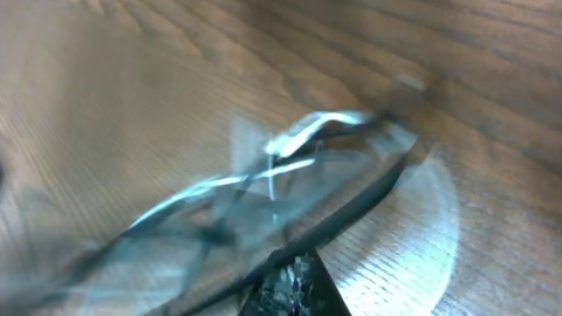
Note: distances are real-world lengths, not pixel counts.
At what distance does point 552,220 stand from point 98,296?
1.007ft

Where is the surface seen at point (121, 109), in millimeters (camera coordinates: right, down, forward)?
(-137, -42, 324)

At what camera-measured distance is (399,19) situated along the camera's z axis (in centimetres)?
19.3

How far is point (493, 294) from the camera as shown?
0.15 meters

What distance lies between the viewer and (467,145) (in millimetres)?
167

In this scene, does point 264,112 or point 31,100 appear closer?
point 264,112

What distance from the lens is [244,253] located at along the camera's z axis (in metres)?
0.23

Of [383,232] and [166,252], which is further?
[166,252]

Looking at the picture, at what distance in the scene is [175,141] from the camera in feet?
0.91

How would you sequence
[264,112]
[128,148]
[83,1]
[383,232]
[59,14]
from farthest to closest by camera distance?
[59,14] > [83,1] > [128,148] > [264,112] > [383,232]

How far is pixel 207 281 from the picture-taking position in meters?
0.24

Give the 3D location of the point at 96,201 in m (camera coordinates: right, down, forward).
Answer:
(-0.158, 0.038, 0.325)

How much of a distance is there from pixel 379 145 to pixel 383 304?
75mm

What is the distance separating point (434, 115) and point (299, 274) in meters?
0.12

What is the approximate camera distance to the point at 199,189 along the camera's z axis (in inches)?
10.07

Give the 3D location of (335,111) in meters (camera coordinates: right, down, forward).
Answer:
(0.030, -0.025, 0.206)

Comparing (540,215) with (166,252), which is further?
(166,252)

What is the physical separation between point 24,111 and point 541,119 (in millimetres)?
498

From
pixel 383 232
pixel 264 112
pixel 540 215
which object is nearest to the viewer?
pixel 540 215

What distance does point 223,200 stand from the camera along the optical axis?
0.795 ft

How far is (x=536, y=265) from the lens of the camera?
0.15 metres

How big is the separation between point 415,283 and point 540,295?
4.7 centimetres

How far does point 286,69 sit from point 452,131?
10.4 cm
